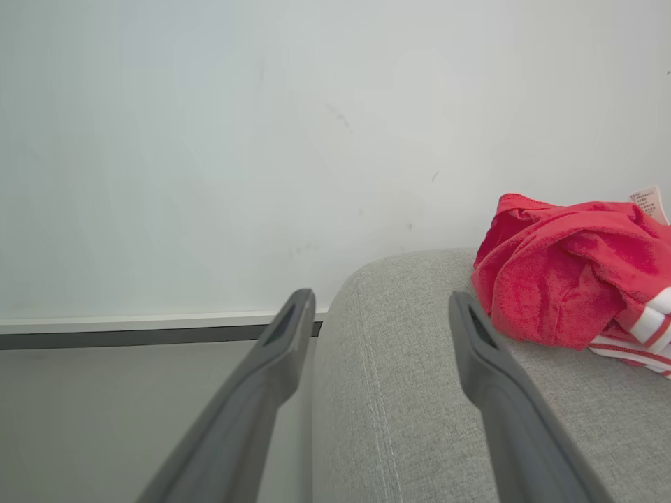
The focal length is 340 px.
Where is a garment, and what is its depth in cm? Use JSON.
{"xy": [593, 278], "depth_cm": 19.1}
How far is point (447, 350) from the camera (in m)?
0.24
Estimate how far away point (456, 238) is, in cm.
64.4
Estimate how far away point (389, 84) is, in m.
0.48
